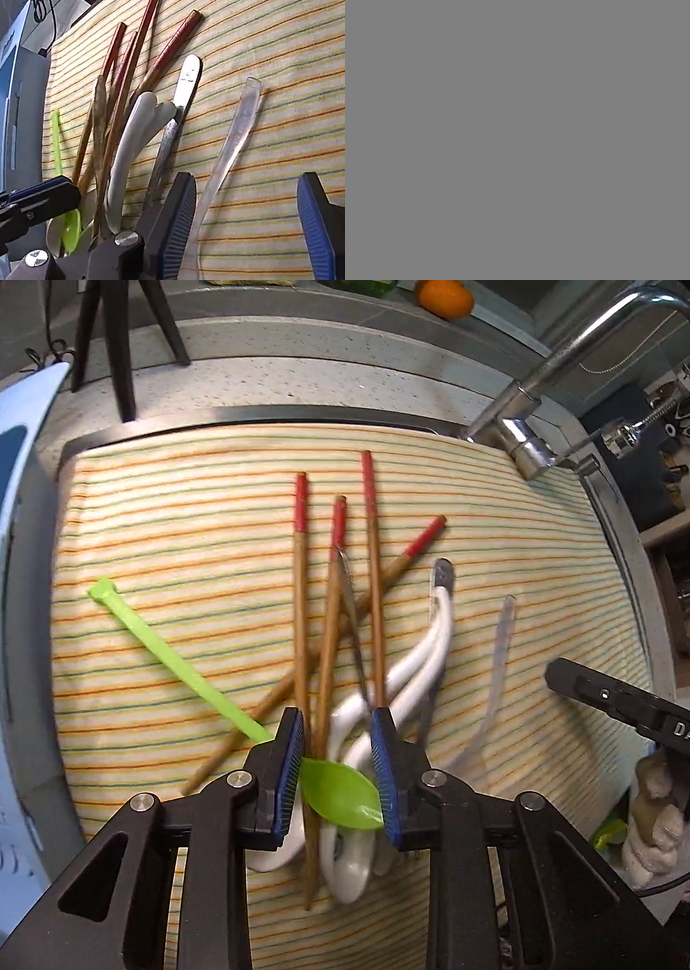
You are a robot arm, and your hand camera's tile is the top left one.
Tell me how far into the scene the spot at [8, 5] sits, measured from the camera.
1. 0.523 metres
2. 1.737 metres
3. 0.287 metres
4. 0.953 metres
1
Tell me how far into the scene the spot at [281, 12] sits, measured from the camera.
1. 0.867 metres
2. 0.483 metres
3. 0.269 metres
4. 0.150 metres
4
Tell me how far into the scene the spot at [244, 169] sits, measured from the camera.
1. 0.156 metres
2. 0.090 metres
1
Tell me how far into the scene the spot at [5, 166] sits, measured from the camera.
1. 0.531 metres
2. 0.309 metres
2
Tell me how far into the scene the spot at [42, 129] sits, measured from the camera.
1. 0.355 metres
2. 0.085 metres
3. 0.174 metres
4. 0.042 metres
1
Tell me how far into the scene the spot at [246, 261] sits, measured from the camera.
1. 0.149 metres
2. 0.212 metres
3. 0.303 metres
1
